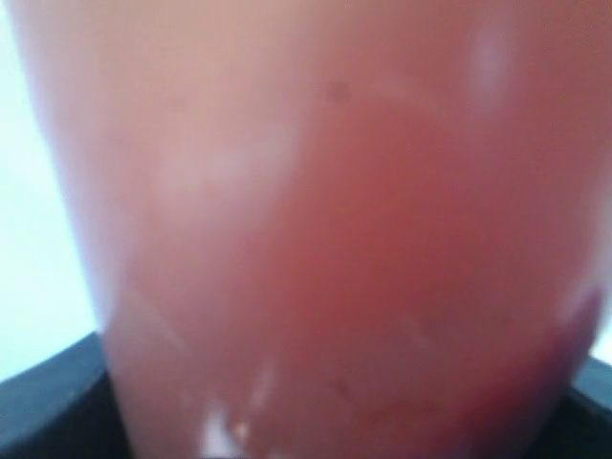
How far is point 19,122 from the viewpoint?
386 millimetres

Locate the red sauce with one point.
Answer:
[382,288]

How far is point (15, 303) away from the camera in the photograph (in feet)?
1.498

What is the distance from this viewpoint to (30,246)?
438 mm

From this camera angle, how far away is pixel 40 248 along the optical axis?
444 millimetres
